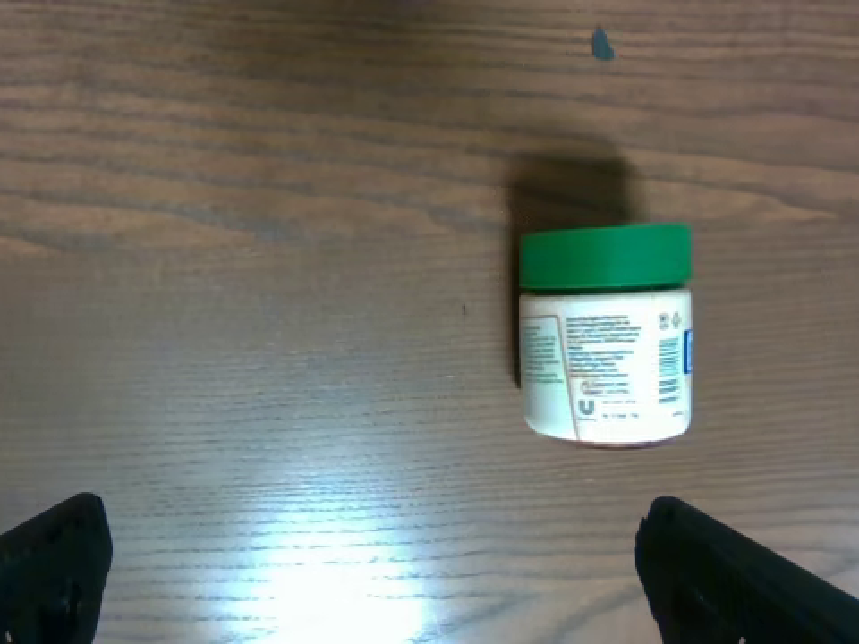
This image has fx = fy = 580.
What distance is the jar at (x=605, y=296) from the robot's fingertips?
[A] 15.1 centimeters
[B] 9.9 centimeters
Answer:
A
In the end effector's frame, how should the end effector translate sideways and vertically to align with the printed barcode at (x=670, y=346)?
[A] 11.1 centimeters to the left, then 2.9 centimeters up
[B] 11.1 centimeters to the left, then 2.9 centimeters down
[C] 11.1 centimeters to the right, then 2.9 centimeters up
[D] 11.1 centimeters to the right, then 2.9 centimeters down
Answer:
D
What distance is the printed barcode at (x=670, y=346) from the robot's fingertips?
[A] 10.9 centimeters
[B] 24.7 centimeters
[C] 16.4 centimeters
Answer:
C
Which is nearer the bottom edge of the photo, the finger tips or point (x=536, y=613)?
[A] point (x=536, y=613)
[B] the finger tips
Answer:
A
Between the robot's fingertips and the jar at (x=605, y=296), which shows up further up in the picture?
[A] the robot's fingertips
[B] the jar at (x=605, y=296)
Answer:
B
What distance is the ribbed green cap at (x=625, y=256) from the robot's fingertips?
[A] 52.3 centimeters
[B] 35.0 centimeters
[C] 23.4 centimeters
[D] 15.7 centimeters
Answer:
D
